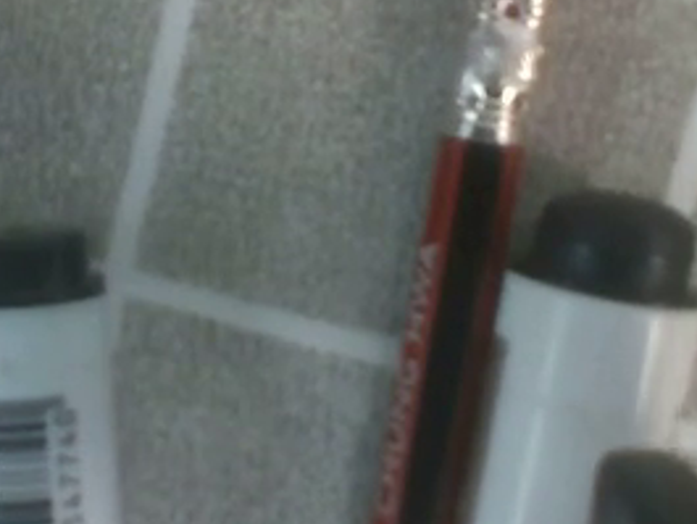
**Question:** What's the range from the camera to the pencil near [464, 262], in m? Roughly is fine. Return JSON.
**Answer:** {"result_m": 0.14}

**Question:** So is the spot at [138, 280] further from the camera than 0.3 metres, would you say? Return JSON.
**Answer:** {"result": false}

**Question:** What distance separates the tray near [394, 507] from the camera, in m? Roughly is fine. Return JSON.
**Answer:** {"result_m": null}

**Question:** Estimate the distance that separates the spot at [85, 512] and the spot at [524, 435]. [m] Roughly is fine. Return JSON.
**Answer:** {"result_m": 0.04}

